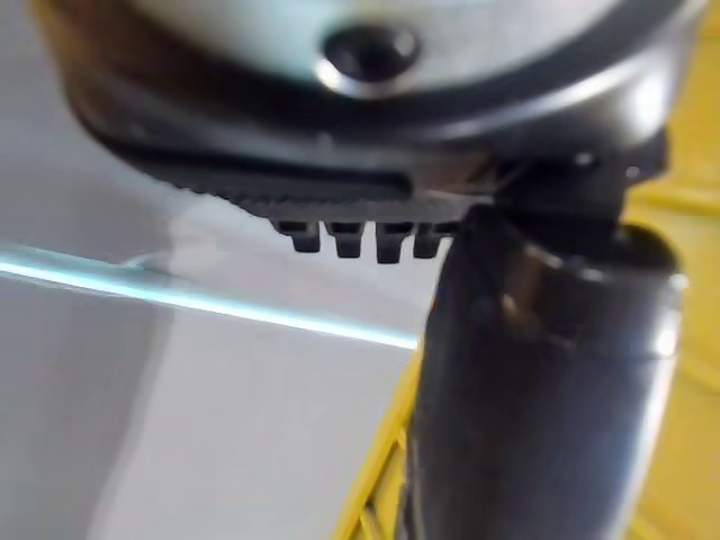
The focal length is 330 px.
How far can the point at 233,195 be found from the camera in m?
0.064

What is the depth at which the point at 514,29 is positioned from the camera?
0.044m

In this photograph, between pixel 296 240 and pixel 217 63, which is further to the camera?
pixel 296 240

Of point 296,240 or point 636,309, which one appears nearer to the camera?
point 636,309

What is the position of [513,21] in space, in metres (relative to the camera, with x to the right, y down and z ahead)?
(0.018, -0.035, 0.044)

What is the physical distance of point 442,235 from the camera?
0.102m

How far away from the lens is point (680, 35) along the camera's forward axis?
0.292ft

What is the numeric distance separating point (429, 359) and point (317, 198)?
1.54 inches

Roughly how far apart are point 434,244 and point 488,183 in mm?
61

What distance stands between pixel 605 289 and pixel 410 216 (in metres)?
0.040

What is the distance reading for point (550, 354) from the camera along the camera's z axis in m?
0.051

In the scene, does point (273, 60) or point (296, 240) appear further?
point (296, 240)

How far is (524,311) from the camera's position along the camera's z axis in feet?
0.172

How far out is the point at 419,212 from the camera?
70 millimetres

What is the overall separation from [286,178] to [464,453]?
0.191 ft

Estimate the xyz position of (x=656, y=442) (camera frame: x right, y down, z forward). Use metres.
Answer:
(0.188, 0.103, 0.223)

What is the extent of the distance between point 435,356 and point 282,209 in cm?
4.5

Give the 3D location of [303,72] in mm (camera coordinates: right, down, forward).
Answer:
(-10, -31, 48)

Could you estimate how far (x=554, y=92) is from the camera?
0.047 m

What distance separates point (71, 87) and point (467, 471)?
0.279 ft

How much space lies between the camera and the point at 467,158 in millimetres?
53
